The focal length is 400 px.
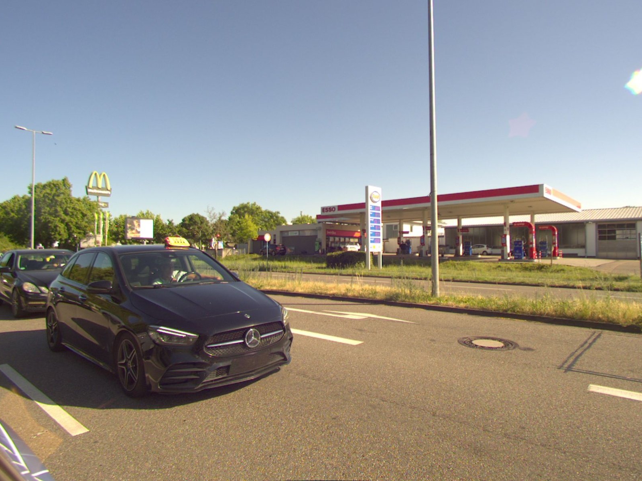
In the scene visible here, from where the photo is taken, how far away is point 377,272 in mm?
29710

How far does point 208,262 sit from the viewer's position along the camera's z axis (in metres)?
5.64

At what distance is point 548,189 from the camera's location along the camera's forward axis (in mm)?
31298

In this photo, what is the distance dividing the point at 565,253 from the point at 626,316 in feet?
163

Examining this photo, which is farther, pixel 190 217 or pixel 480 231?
pixel 190 217

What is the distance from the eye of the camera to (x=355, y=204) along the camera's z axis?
140ft

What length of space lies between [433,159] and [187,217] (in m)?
69.2

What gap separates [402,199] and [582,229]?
26129 millimetres

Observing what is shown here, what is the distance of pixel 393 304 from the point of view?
31.9ft

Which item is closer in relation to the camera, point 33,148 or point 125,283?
point 125,283

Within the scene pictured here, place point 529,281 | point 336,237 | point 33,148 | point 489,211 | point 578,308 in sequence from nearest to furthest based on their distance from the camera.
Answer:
point 578,308 < point 529,281 < point 33,148 < point 489,211 < point 336,237

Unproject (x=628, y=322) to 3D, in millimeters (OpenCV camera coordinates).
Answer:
(5229, 1360, 6750)

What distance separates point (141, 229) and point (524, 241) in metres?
46.8

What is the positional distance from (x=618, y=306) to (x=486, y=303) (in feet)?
7.89

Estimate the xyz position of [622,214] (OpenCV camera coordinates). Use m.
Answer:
(36.57, -3.04, 48.11)

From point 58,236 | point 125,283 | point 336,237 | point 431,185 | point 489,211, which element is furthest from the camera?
point 58,236

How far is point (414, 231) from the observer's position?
73.4 meters

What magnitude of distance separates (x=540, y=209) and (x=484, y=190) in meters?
11.3

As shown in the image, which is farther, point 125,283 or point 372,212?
point 372,212

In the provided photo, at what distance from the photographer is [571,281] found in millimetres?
19153

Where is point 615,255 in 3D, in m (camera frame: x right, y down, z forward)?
(34.54, 1.69, 46.59)

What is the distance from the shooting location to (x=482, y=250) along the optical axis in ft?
176

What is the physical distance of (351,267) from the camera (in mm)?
31883
